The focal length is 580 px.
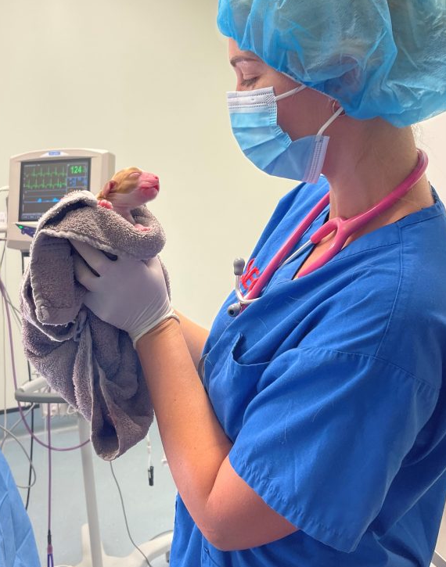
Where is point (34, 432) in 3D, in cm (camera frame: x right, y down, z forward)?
(-95, 75, 289)

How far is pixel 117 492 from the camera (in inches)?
95.8

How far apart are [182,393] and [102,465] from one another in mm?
1998

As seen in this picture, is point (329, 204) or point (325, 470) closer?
point (325, 470)

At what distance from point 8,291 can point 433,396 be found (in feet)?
8.21

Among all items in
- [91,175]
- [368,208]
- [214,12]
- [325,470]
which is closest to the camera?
[325,470]

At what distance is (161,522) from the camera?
2.24m

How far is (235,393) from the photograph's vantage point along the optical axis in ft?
2.50

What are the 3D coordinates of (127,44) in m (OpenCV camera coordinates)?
(-0.47, -1.15, 2.83)

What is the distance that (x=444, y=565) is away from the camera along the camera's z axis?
90cm

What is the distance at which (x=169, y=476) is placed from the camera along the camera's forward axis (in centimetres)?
252

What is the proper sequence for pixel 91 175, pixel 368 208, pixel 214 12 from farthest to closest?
pixel 214 12, pixel 91 175, pixel 368 208

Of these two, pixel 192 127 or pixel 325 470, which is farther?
pixel 192 127

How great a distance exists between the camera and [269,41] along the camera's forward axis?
70 centimetres

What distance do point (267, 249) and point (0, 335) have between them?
2180mm

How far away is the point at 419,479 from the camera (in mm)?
696

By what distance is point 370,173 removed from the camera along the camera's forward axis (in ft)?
2.39

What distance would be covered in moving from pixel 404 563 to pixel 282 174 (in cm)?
52

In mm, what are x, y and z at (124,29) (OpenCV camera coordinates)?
(-477, -1223, 2808)

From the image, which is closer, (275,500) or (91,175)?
(275,500)

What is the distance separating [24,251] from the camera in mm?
1723

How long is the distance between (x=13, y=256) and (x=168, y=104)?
1079 mm

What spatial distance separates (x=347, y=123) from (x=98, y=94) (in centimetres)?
232
